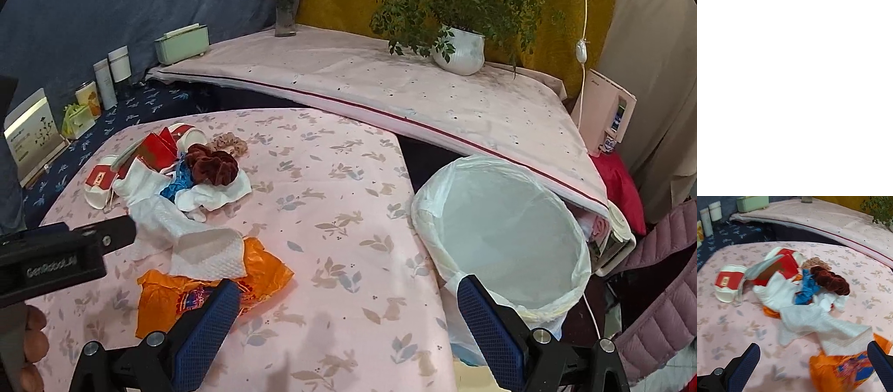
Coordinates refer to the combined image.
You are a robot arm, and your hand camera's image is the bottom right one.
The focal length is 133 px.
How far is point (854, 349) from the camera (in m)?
0.196
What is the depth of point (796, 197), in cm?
94.6
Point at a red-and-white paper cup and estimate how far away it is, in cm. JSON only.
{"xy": [730, 282], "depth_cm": 25.5}
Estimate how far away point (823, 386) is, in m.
0.153
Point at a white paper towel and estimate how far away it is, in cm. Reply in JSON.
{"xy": [823, 326], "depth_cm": 17.5}
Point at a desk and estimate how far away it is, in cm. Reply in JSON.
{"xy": [704, 336], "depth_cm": 19.9}
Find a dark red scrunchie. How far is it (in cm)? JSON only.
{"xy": [831, 279], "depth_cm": 22.2}
